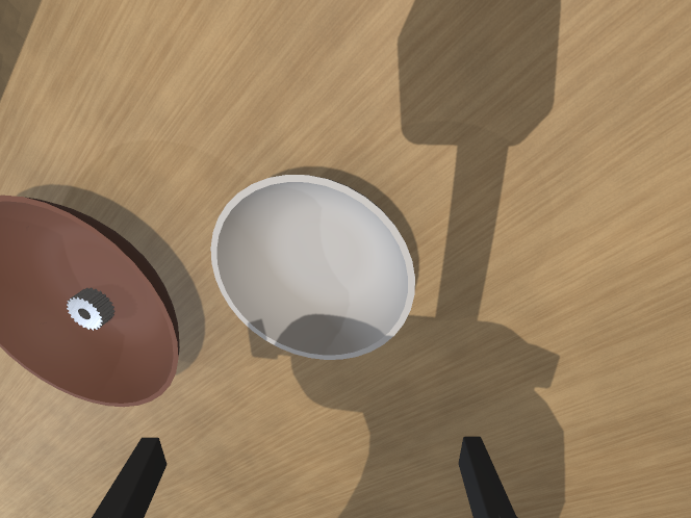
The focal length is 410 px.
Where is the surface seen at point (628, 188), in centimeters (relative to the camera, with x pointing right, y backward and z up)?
(11.3, -16.2, 2.8)

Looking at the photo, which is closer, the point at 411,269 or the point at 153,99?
the point at 411,269

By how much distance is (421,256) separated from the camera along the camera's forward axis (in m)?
0.20

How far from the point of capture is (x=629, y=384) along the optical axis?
20.4 cm

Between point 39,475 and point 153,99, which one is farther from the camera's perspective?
point 39,475

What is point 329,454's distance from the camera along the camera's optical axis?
285 mm

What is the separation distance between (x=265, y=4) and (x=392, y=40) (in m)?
0.05

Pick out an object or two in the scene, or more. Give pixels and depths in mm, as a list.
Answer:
- gear [91, 308]: 248 mm
- bowl [312, 266]: 209 mm

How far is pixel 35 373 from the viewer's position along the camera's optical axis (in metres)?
0.26

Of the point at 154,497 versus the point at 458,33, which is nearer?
the point at 458,33

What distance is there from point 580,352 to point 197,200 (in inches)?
8.21

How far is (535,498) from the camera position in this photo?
259 mm

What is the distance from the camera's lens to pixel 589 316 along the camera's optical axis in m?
0.19

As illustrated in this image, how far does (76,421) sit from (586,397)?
38.1cm

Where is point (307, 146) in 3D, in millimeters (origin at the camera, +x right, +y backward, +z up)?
(-17, -184, 51)

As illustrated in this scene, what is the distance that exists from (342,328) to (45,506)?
0.46 metres

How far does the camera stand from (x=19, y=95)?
0.677ft

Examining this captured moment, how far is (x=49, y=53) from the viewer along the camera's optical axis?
0.19 meters
